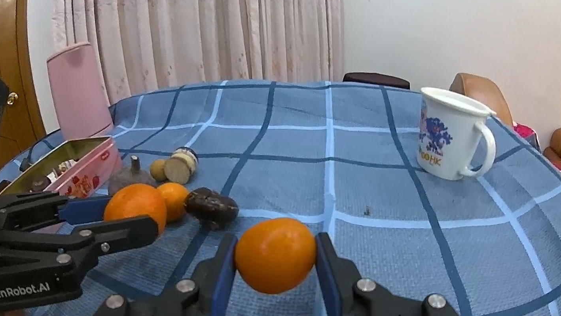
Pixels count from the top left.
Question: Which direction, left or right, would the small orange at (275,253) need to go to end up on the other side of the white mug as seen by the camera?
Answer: right

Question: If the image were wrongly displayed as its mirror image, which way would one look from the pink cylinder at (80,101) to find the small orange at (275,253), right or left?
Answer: left

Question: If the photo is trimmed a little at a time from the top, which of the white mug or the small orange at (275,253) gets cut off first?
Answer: the white mug

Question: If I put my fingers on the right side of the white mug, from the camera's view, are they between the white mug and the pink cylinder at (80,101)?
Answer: no

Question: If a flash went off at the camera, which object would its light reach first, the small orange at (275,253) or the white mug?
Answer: the small orange

